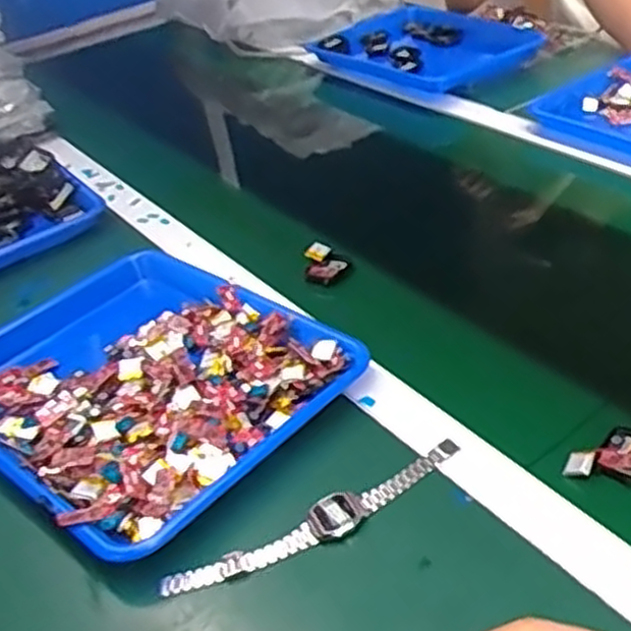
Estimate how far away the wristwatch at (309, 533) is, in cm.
54.4
